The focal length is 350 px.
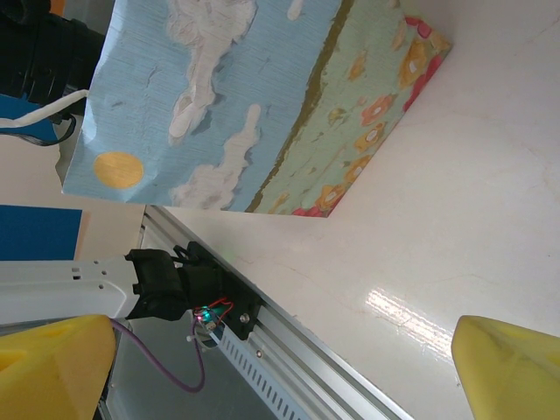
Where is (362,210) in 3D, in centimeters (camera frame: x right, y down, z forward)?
(9.0, 0.0, 36.6)

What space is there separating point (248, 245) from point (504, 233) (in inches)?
12.63

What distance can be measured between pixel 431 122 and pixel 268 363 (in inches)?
13.85

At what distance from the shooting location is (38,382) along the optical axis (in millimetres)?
68

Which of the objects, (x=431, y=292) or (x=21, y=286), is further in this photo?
(x=21, y=286)

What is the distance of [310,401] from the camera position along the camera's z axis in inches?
15.73

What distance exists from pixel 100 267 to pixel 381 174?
13.17 inches

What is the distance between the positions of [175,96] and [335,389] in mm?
341

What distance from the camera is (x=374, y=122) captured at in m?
0.317

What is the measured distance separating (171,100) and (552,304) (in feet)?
0.970

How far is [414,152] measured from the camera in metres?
0.329

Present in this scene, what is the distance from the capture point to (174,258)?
0.544 meters

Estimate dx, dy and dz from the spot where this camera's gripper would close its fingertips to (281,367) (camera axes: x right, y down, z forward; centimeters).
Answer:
(0.3, 16.6, 34.2)

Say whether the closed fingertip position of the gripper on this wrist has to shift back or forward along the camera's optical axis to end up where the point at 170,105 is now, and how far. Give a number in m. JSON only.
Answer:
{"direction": "forward", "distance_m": 0.105}

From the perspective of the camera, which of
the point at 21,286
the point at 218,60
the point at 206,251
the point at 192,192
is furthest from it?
the point at 206,251

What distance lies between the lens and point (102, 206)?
2.275 ft

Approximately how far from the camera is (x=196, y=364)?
0.574 meters

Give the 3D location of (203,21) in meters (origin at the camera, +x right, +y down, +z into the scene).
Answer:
(-0.038, -0.097, 0.176)

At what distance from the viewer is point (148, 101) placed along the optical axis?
192 millimetres

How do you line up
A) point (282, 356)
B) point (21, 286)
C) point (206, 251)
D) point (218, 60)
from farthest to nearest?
point (206, 251) → point (282, 356) → point (21, 286) → point (218, 60)

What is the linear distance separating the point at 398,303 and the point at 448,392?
0.271 ft

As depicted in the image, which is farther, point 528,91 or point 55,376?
point 528,91

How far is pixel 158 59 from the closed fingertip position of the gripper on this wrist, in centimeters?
15.5

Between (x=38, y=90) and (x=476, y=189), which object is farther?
(x=476, y=189)

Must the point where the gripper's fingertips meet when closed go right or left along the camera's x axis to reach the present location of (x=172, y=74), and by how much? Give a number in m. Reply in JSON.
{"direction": "left", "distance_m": 0.059}

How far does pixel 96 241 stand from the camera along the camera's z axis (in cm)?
71.1

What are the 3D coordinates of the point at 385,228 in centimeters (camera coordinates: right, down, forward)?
(10.8, 1.9, 34.6)
